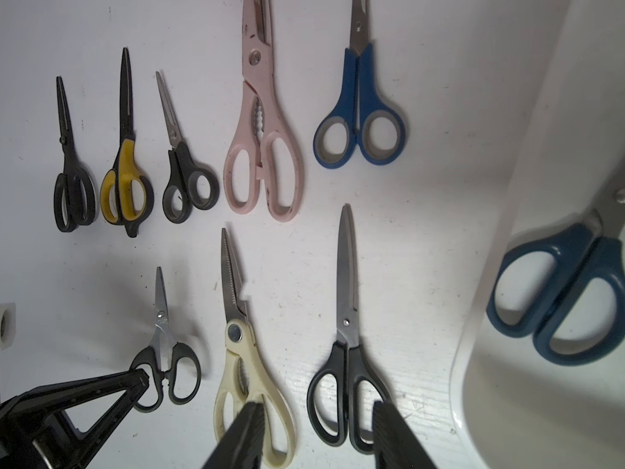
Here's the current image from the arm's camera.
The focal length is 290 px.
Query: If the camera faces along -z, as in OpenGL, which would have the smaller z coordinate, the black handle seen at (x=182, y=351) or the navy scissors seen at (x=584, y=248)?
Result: The black handle
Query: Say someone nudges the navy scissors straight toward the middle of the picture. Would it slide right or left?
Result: Left
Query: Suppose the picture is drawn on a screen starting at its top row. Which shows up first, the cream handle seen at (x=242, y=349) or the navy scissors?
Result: The navy scissors
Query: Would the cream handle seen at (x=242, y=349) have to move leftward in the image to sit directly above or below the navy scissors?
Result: No
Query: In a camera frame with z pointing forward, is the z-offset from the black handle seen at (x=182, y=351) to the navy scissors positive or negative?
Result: Negative
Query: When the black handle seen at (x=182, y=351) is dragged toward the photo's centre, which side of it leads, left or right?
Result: Right
